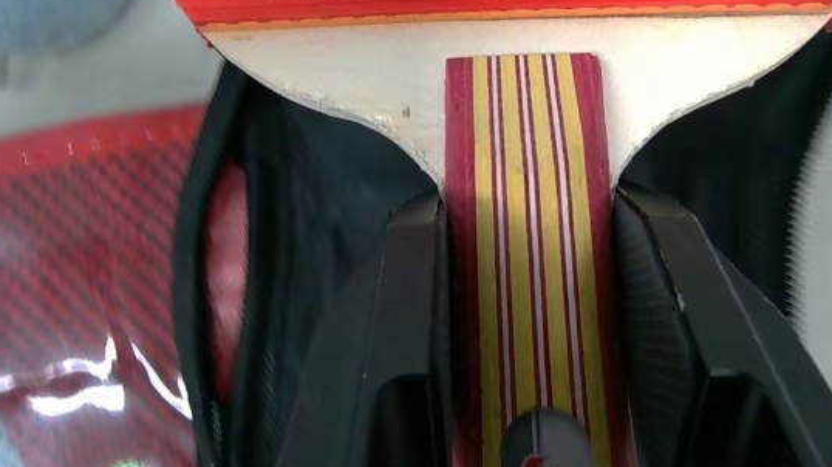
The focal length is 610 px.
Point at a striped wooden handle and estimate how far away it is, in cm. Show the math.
Pixel: (526, 133)
Endpoints: (457, 288), (612, 284)
Apparent span = √((612 − 457)² + (288 − 284)²) = 155 px
True span ≈ 2.1 cm
Distance = focal length × true span / apparent span = 610 × 2.1 / 155 = 8.3 cm
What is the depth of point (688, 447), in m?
0.064
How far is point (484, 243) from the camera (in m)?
0.084
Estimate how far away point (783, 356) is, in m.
0.061
